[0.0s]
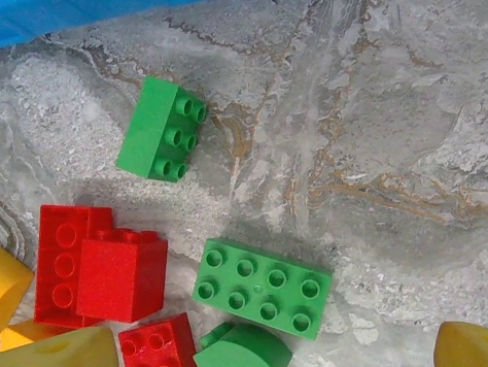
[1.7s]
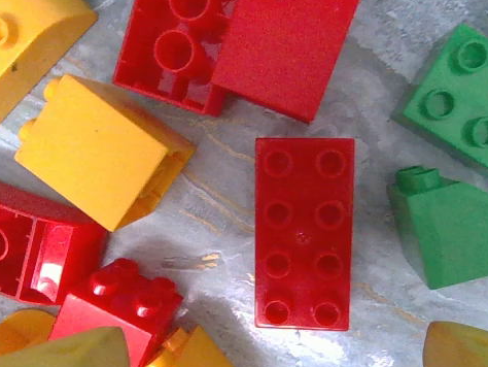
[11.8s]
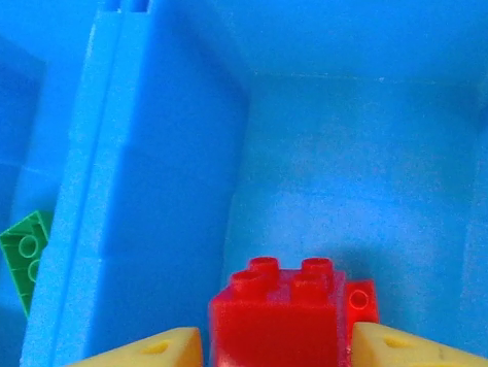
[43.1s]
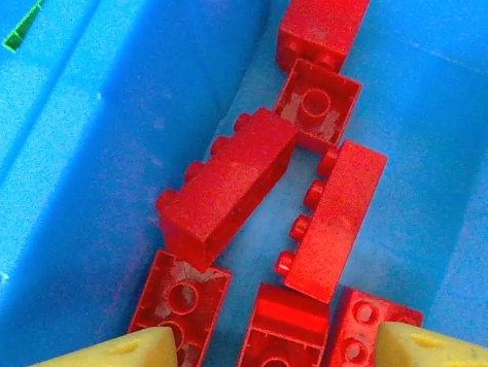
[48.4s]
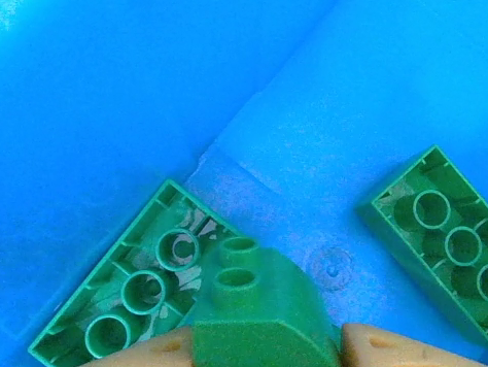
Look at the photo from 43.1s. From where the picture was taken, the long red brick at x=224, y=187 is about 15 cm away.
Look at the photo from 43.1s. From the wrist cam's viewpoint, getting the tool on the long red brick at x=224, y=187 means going up.
